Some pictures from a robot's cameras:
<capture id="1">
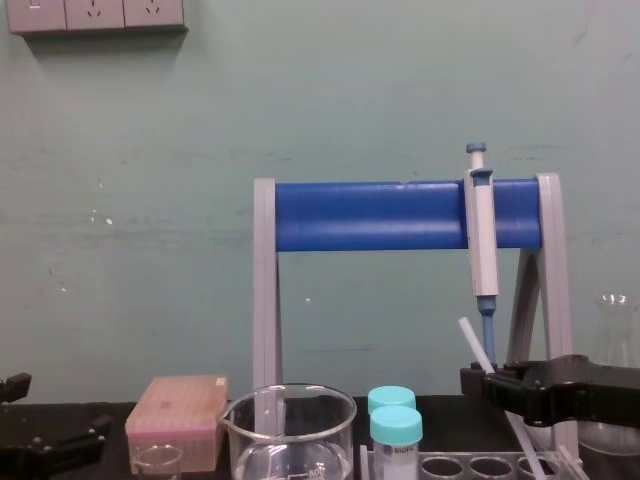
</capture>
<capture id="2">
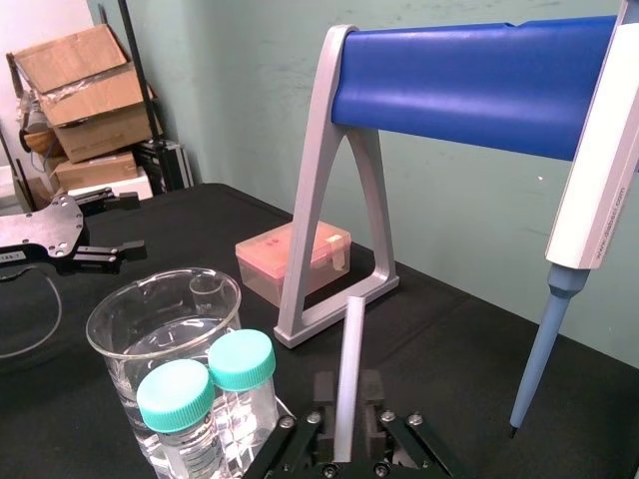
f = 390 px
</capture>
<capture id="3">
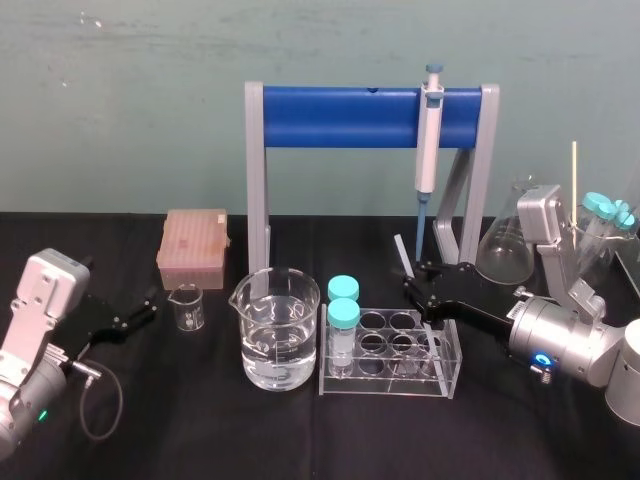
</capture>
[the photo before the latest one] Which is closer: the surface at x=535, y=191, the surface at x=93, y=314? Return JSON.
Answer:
{"result": "surface at x=93, y=314"}
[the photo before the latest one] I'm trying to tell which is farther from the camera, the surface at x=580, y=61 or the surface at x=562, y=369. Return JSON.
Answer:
{"result": "surface at x=562, y=369"}
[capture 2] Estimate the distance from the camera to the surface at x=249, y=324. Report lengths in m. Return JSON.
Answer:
{"result_m": 0.421}
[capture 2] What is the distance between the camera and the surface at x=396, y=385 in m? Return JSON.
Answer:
{"result_m": 0.337}
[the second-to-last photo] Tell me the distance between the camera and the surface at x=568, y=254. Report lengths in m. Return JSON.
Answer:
{"result_m": 0.177}
